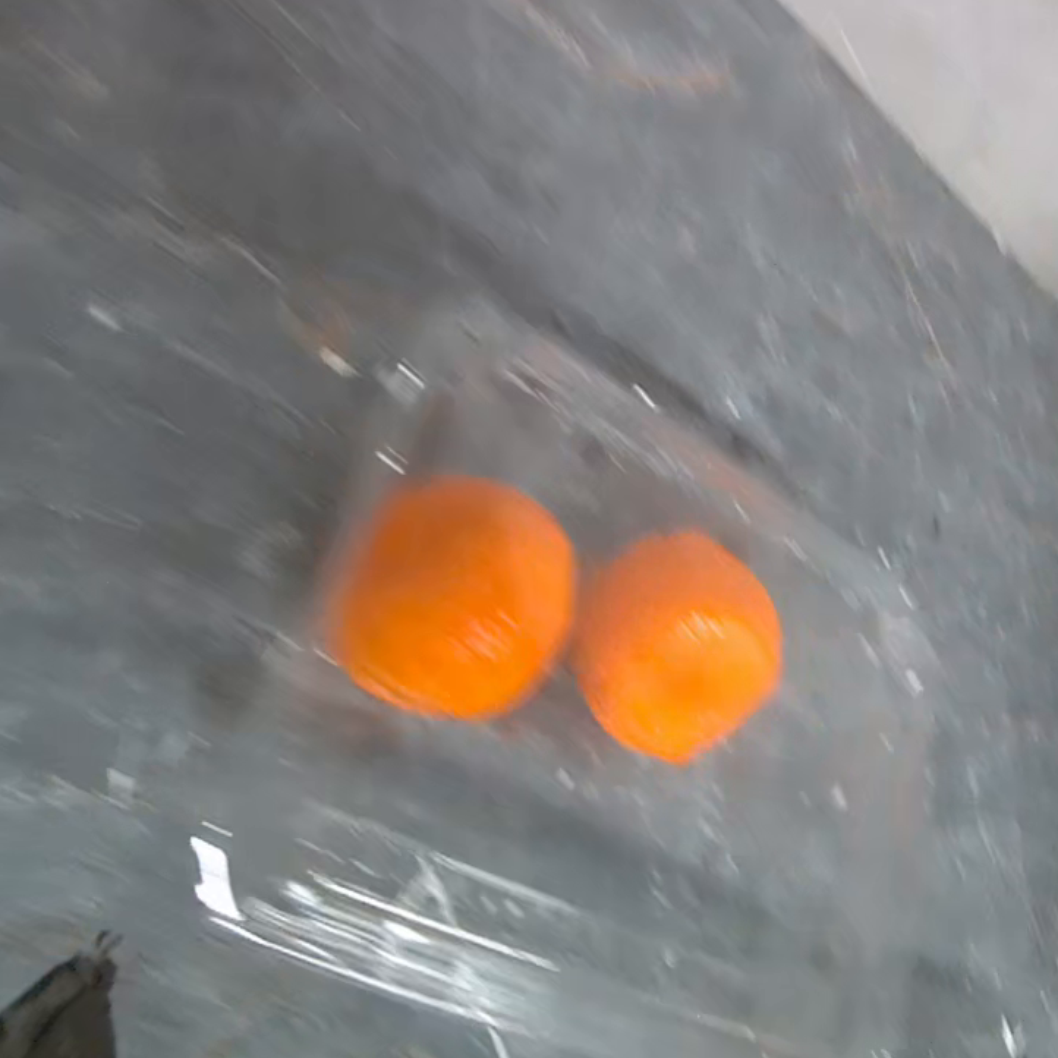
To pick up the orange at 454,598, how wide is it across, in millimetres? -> I'd estimate 52 millimetres.
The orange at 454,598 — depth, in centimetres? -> 21.8 centimetres from the camera.
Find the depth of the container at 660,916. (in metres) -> I'd say 0.288 metres.
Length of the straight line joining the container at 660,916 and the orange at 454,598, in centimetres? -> Roughly 12.8 centimetres.
